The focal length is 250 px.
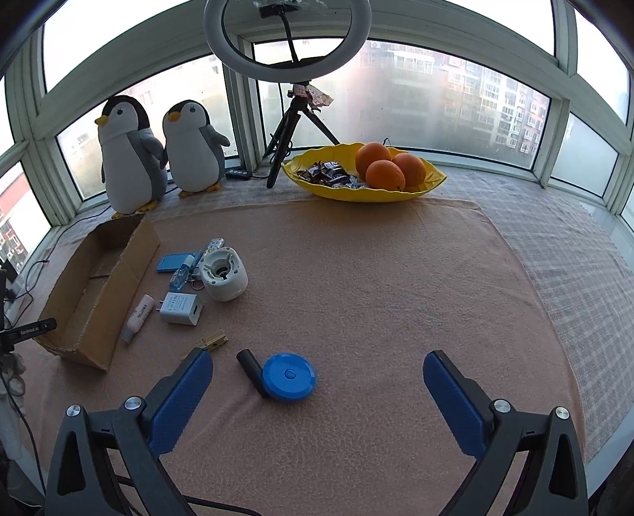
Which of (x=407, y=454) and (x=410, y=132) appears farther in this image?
(x=410, y=132)

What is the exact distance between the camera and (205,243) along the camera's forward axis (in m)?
0.375

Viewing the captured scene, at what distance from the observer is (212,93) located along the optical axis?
45.1 centimetres

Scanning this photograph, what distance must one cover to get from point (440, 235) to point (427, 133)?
35.7 cm

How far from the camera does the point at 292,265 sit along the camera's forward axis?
1.082 feet

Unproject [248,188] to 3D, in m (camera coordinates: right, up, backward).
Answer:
(-0.142, 0.146, -0.498)

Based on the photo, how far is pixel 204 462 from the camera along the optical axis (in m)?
0.155

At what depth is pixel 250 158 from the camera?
52.9cm

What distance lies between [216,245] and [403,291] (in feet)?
0.881

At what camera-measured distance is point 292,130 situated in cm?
43.8

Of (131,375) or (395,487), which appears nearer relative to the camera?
(395,487)

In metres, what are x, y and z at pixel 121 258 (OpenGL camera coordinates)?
(-0.273, 0.006, -0.272)

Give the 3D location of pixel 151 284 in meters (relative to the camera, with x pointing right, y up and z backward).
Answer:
(-0.251, -0.035, -0.318)

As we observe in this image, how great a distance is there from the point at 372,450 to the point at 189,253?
35.6cm

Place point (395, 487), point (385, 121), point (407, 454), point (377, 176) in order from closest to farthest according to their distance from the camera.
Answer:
1. point (395, 487)
2. point (407, 454)
3. point (377, 176)
4. point (385, 121)

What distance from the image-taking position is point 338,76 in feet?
1.497

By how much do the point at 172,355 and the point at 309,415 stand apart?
170 mm

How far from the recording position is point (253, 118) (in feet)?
1.567

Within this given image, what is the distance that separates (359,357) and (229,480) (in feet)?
0.587

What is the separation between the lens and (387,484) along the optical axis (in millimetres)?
140

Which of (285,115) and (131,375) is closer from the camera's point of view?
(131,375)

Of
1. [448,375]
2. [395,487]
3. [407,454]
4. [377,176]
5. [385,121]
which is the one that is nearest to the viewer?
[448,375]

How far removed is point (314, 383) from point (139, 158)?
563 mm
